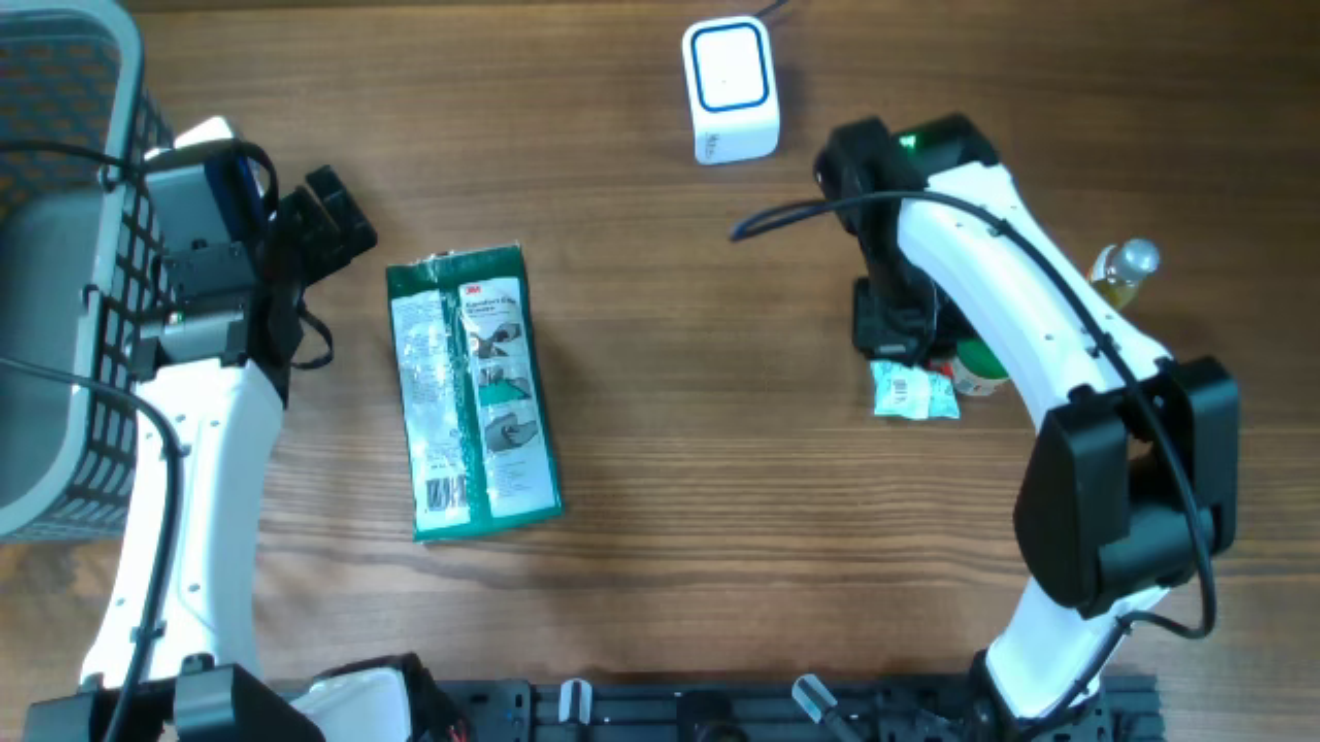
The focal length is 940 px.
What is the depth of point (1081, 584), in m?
0.479
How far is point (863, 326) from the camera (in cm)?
75.5
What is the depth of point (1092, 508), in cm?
46.1
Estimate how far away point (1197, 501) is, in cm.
47.4
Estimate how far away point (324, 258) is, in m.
0.702
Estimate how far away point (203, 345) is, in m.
0.520
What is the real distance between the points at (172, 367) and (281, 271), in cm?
12.7
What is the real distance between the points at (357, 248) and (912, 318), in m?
0.427
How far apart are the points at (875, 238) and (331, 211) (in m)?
0.401
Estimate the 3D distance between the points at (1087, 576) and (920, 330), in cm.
28.3
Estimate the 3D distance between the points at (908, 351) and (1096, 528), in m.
0.295
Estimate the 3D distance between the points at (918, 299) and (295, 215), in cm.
46.1
